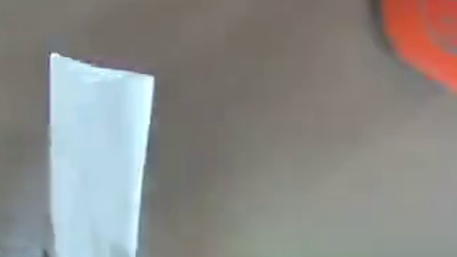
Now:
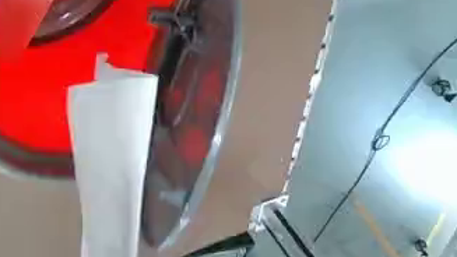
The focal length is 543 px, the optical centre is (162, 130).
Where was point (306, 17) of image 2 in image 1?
out of view
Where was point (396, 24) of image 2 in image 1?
out of view
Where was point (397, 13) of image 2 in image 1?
out of view
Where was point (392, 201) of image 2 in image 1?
out of view
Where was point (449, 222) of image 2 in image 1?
out of view
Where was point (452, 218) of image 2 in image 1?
out of view
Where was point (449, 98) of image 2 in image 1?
out of view
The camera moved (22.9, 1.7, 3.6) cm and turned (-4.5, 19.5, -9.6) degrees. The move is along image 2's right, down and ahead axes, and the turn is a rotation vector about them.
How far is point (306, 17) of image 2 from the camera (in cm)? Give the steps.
In image 1: out of view, so can't triangulate
Estimated depth ≈ 62.1 cm
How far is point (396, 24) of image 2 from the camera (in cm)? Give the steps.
In image 1: out of view, so can't triangulate
Estimated depth ≈ 186.1 cm
